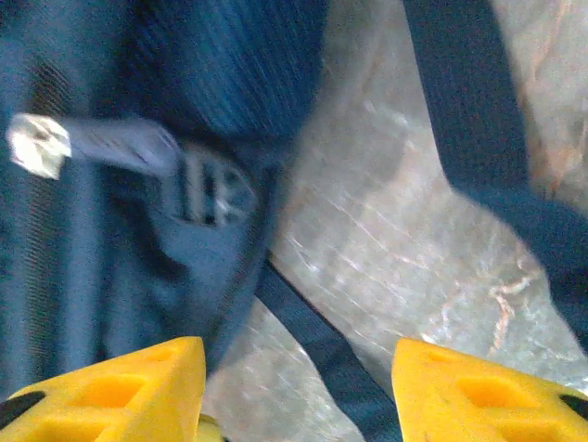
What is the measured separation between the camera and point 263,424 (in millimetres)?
223

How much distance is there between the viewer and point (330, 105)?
0.151m

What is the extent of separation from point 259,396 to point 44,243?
0.155m

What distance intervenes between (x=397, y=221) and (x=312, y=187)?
4.3cm

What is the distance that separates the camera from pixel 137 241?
13.4 centimetres

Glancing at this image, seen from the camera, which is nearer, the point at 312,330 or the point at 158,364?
the point at 158,364

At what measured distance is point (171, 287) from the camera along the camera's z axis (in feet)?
0.494

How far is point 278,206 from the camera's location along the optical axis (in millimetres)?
179

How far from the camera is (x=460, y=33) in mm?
111

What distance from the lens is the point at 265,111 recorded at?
0.395 feet

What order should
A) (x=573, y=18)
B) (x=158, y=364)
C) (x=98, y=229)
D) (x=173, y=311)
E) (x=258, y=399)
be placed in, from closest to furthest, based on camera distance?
(x=158, y=364) → (x=573, y=18) → (x=98, y=229) → (x=173, y=311) → (x=258, y=399)

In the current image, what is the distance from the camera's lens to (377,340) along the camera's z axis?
0.514ft

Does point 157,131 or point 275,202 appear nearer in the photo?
point 157,131

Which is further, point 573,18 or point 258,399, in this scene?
point 258,399

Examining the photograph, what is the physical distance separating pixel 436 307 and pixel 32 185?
0.142 m

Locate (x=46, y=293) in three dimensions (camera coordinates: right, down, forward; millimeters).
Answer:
(-85, 25, 124)

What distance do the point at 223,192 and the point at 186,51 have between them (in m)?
0.045

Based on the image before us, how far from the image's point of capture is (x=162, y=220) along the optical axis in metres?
0.134

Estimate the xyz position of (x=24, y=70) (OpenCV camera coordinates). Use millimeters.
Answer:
(-73, -41, 99)

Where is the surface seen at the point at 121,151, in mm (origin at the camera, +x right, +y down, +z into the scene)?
(-48, -19, 102)

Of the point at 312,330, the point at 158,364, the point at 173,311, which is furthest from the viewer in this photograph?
the point at 312,330

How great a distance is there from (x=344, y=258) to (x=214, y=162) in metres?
0.073

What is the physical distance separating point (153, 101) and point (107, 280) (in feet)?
0.217
